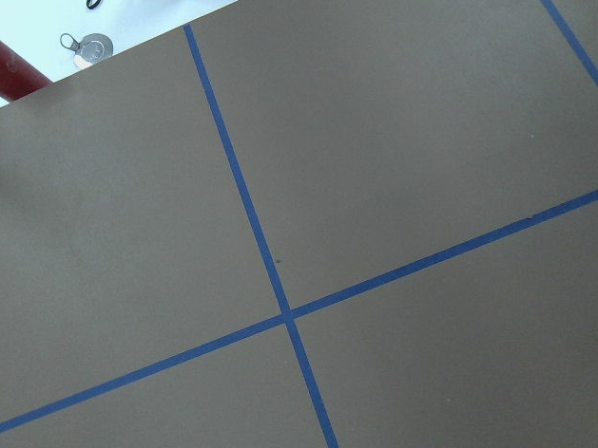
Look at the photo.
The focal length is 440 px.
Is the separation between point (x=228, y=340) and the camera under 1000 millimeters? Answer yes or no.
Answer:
Yes.
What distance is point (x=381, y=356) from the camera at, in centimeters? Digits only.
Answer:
44.6
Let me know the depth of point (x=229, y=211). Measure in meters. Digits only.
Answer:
0.510
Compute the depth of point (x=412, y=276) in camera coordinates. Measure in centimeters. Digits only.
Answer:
45.9
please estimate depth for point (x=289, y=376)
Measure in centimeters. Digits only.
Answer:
45.6
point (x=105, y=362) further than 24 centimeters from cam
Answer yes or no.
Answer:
Yes.
